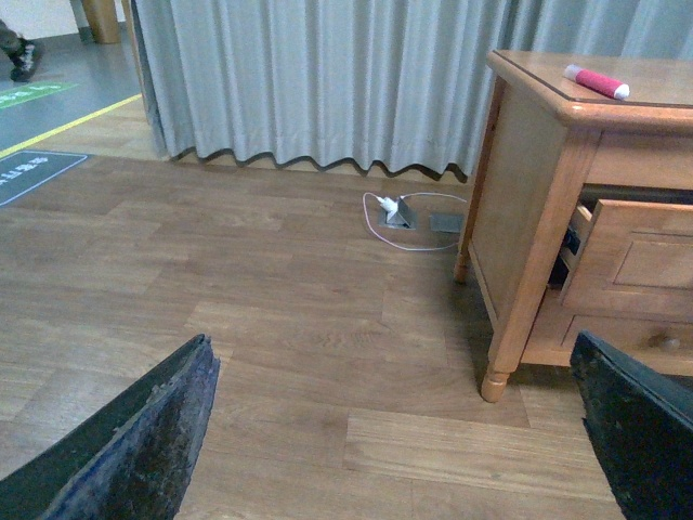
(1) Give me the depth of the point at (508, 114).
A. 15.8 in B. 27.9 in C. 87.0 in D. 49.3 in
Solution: B
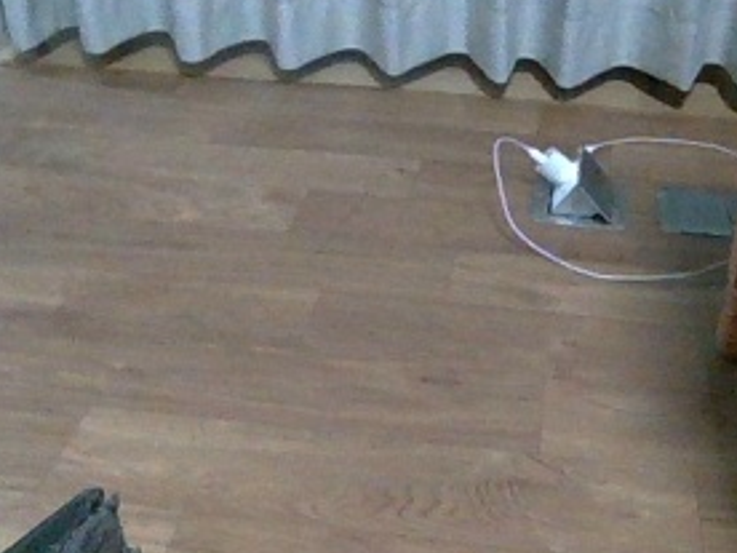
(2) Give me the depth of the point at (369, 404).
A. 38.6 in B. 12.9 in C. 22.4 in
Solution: A
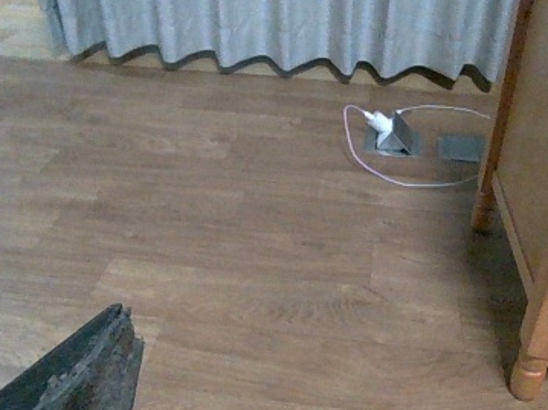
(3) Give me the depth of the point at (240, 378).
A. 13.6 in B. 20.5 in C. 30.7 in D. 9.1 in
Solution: C
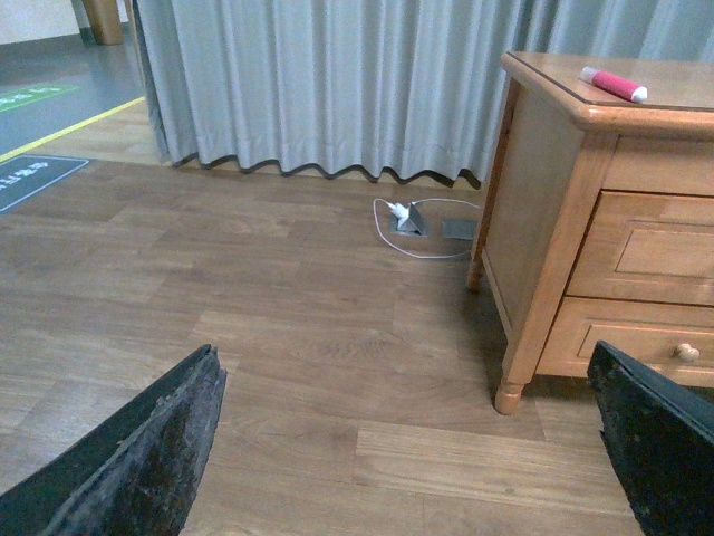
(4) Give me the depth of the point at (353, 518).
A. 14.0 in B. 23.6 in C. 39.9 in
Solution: B
